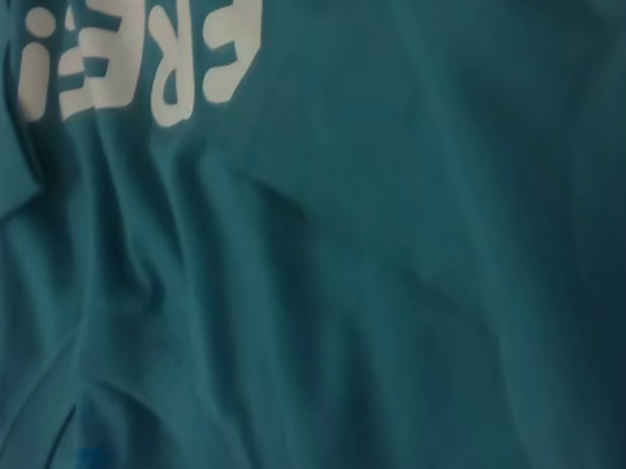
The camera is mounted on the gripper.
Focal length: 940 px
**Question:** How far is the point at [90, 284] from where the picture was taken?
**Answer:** 38.2 cm

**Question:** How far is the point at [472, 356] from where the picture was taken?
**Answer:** 26.7 cm

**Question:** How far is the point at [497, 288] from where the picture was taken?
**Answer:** 25.3 cm

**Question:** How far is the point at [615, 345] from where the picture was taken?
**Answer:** 23.8 cm

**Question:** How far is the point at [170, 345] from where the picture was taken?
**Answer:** 35.7 cm

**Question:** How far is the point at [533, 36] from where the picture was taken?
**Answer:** 25.4 cm

